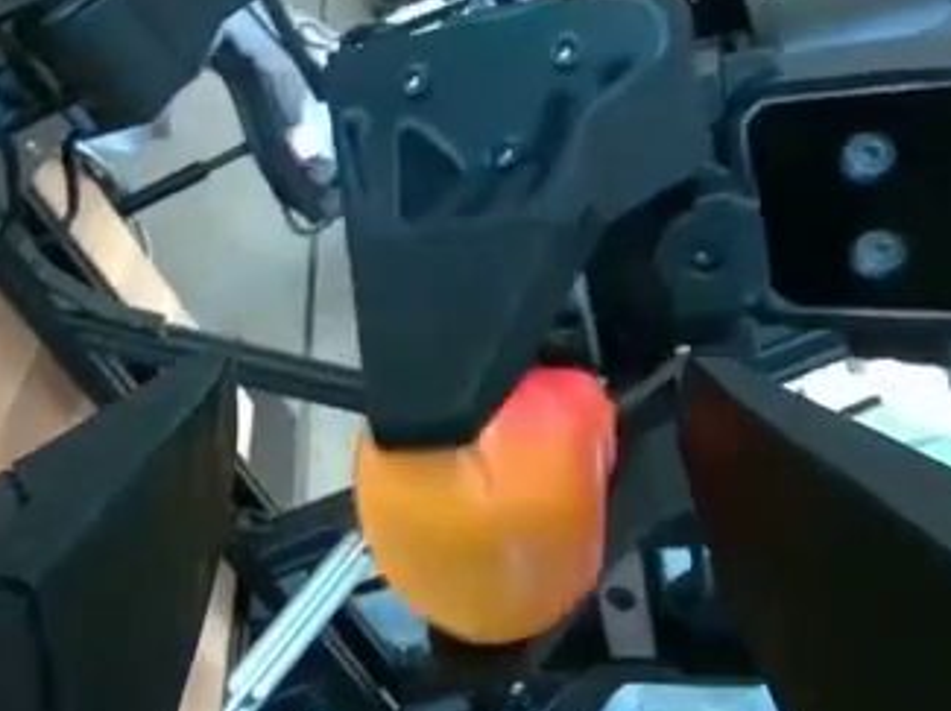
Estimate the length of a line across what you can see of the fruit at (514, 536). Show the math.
True span ≈ 2.4 cm
Endpoints: (476, 436), (550, 630)
Span in the image = √((550 - 476)² + (630 - 436)²) = 208 px
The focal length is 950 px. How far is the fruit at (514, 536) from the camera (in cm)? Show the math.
Depth = focal length · true span / span in the image = 950 · 2.4 / 208 = 11.0 cm
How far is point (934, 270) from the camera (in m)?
0.17
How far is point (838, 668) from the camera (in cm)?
7.5
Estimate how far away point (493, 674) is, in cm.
11.2
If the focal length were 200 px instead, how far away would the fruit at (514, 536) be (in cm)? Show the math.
Depth = focal length · true span / span in the image = 200 · 2.4 / 208 = 2.3 cm
